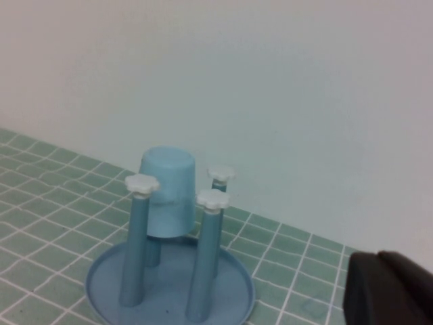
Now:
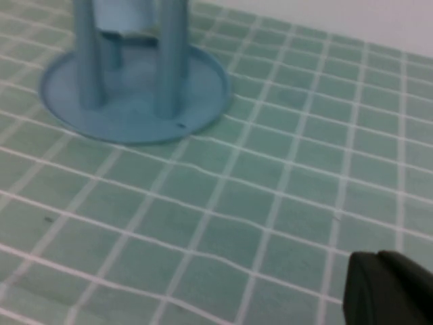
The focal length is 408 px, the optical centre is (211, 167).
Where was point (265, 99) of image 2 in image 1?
[287, 309]
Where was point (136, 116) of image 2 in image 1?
[168, 316]
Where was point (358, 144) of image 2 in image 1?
out of view
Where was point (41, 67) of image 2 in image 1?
[91, 260]
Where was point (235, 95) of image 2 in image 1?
[258, 301]
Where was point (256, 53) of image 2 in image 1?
[278, 259]
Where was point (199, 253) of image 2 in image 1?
out of view
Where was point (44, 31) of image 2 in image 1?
[97, 225]
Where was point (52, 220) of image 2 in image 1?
out of view
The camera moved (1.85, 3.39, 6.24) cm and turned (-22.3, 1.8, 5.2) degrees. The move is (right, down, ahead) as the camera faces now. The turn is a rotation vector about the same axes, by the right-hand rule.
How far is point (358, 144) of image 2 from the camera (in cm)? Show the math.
In image 1: out of view, so can't triangulate
Depth by eye ≈ 38.9 cm
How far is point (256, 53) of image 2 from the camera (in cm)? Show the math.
In image 1: (278, 259)
Lens distortion: small
Corrected for the turn = (278, 259) rotated by (22.3, -1.8, -5.2) degrees = (265, 92)
Parallax in y = 92 − 53 = 39 px
Pixels from centre = 92 − 167 = -75 px
Depth = (focal length × move down − pixels from centre × move ahead) ÷ parallax = (408 × 3.39 − (-75) × 6.24) ÷ 39 = (1383.12 − (-468)) ÷ 39 = 1851.12 ÷ 39 = 47.5 cm
